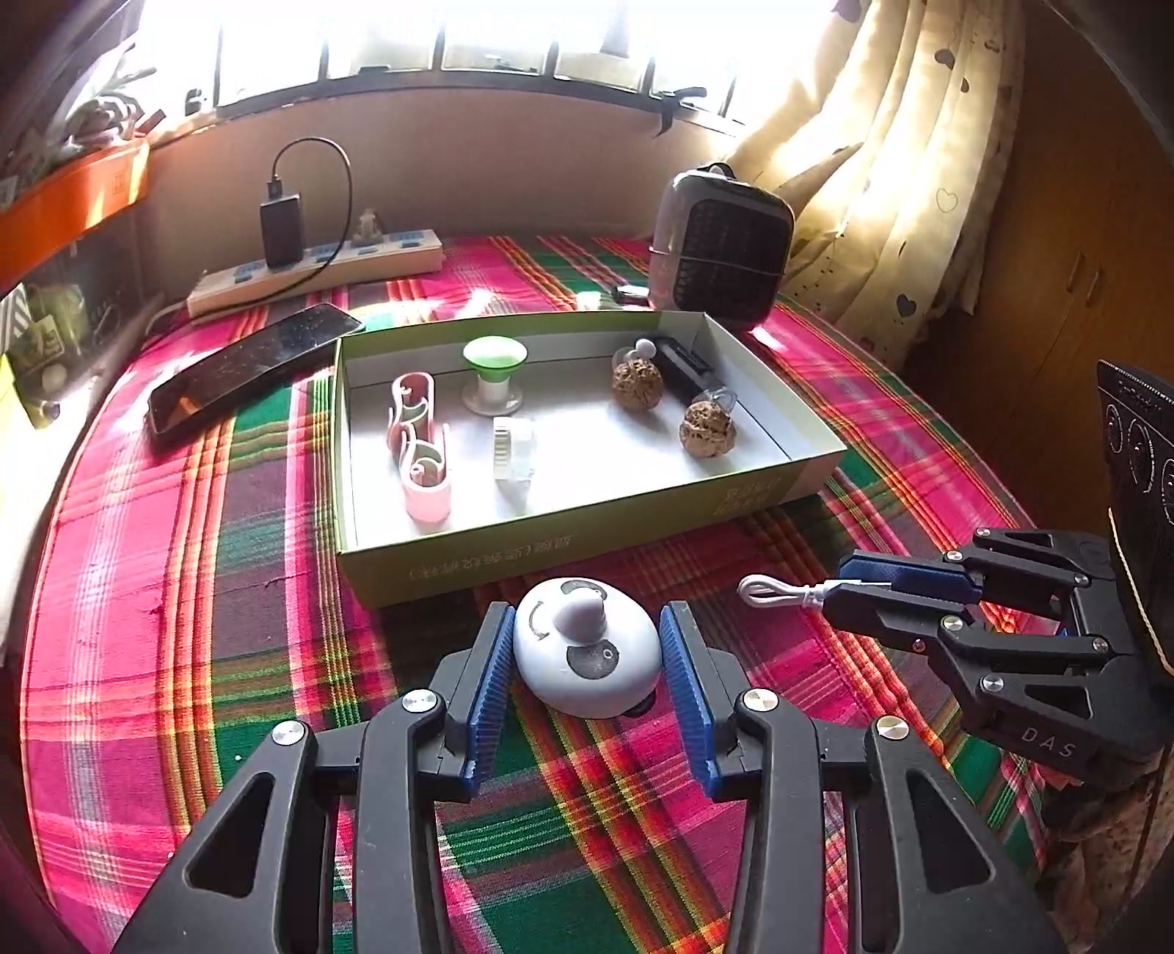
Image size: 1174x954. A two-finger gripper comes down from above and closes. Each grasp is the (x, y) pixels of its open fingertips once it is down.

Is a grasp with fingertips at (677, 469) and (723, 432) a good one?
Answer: Yes

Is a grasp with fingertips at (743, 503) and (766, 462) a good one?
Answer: No

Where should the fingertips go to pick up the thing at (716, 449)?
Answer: [[656, 464], [738, 433]]

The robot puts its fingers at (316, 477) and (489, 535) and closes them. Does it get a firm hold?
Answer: No

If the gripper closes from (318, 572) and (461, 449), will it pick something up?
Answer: Yes

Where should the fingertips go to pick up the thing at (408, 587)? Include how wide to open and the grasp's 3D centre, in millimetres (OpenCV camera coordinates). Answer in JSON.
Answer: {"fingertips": [[310, 524], [472, 444]], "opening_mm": 83, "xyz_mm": [-83, -8, 182]}

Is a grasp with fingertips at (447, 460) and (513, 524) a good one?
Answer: No

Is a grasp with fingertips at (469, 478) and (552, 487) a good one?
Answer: Yes

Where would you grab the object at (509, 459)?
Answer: [[470, 470], [556, 469]]

